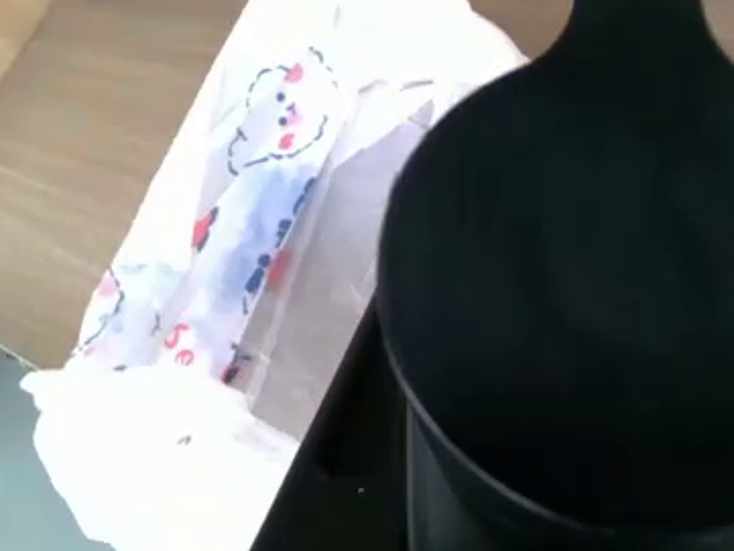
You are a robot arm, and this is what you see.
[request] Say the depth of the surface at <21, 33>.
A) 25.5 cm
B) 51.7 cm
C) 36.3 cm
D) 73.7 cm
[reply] D) 73.7 cm
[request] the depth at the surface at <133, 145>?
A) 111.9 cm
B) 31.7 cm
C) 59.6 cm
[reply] C) 59.6 cm
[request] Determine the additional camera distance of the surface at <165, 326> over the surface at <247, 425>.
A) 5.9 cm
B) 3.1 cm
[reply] A) 5.9 cm
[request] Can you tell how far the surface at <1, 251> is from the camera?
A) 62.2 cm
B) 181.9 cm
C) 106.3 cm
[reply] A) 62.2 cm
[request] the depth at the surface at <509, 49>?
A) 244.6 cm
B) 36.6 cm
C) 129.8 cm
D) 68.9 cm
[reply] B) 36.6 cm
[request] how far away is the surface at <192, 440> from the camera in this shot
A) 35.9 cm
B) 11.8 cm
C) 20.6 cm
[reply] A) 35.9 cm
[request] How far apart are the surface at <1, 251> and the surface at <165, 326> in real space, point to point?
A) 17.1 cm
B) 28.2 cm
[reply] B) 28.2 cm
